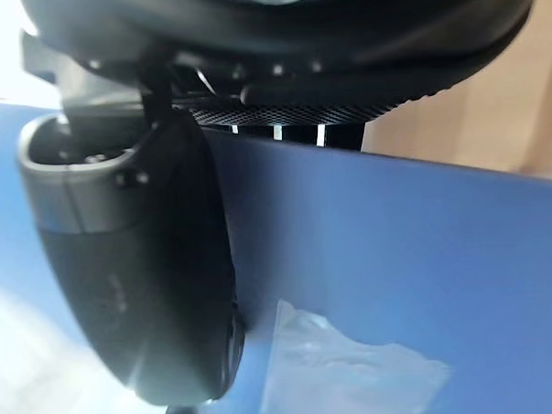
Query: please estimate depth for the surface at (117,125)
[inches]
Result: The surface at (117,125) sits about 2.1 inches away.
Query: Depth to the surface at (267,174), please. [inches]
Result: Roughly 3.6 inches.
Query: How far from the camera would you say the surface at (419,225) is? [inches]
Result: Depth: 3.0 inches.
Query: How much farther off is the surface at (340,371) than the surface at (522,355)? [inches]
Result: The surface at (340,371) is farther by 1.2 inches.
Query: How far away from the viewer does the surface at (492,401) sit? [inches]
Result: I'd estimate 3.8 inches.
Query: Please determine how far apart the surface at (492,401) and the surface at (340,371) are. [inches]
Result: Estimated: 2.2 inches.
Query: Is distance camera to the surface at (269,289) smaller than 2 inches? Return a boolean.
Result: False
